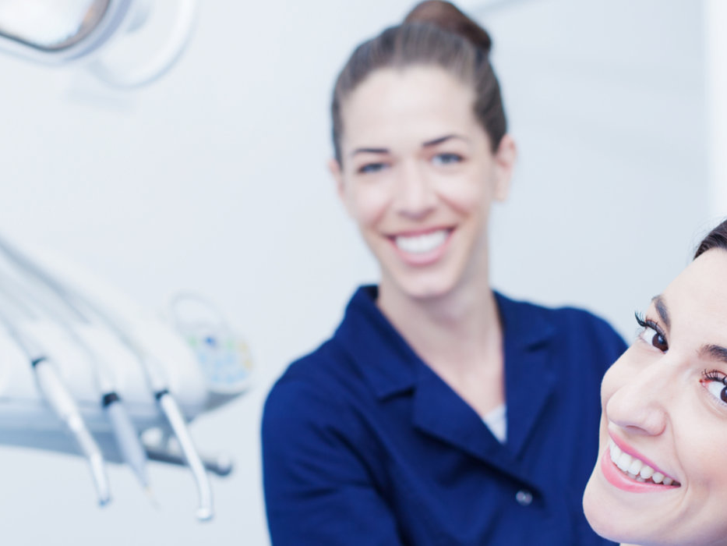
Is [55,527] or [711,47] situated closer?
[55,527]

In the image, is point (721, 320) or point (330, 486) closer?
point (721, 320)

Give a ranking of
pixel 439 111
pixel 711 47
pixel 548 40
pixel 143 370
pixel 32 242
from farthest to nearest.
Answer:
pixel 548 40
pixel 711 47
pixel 32 242
pixel 439 111
pixel 143 370

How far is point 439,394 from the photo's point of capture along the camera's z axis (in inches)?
46.2

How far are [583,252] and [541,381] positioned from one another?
1374 millimetres

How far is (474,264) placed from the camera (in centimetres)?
125

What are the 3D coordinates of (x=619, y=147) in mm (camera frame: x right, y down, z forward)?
(644, -316, 2633)

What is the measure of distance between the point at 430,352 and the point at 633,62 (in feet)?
5.47

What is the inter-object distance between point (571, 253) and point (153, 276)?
1202 mm

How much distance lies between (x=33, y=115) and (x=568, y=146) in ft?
4.50

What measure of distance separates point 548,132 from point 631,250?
1.38 ft

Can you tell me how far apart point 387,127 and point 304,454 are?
372 millimetres

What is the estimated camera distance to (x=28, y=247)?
1.11m

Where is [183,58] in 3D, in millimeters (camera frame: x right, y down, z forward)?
(-300, -358, 1755)

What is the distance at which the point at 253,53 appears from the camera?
6.05ft

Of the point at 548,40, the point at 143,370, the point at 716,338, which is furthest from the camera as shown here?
the point at 548,40

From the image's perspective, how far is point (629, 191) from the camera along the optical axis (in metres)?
2.66

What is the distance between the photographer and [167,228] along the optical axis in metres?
1.70

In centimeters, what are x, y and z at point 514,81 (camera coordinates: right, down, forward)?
(35, -44, 243)

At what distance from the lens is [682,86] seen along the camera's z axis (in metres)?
2.80

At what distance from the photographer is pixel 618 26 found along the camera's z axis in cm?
262

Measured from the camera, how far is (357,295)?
1.27 meters

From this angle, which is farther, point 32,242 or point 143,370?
point 32,242
